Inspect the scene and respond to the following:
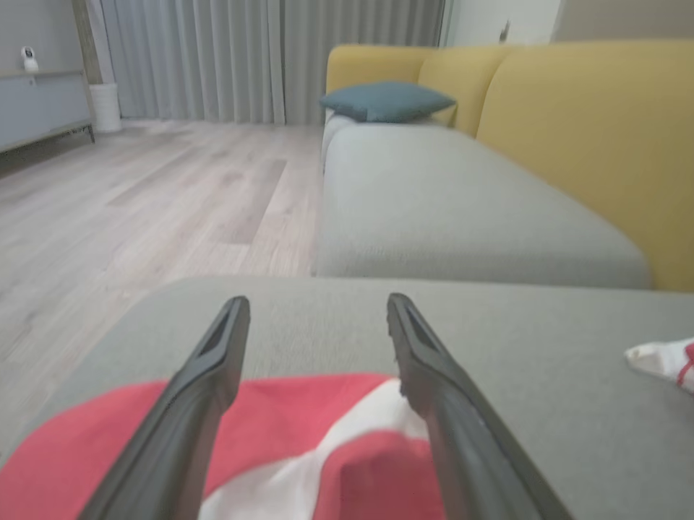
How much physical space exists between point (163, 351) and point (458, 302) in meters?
0.303

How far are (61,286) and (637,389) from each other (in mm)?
1260

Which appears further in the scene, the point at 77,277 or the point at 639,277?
the point at 77,277

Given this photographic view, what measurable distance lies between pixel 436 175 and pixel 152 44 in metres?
3.498

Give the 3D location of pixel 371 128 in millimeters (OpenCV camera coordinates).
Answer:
(90, -500, 1383)

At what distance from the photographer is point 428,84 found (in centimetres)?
225.4

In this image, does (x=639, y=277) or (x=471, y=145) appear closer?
(x=639, y=277)

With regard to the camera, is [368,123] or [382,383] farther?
[368,123]

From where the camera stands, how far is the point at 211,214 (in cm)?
147.3

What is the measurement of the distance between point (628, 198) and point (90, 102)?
3070 millimetres

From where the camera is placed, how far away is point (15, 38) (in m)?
2.065

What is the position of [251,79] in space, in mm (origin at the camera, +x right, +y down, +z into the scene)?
(-896, -1688, 3292)

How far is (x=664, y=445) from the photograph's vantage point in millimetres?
244

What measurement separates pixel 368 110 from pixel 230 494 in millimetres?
1591

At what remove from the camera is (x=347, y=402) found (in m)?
0.162

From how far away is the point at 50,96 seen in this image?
1.987 metres

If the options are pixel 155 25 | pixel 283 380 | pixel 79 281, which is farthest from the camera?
pixel 155 25

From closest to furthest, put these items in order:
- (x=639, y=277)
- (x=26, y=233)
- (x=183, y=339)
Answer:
(x=183, y=339)
(x=639, y=277)
(x=26, y=233)

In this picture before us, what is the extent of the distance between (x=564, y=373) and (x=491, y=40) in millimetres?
2429

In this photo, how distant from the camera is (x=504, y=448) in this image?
0.195 feet

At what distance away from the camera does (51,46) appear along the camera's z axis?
2372 mm

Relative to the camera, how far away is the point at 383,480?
13.6 centimetres

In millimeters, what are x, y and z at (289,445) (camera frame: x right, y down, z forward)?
(-23, 76, 139)
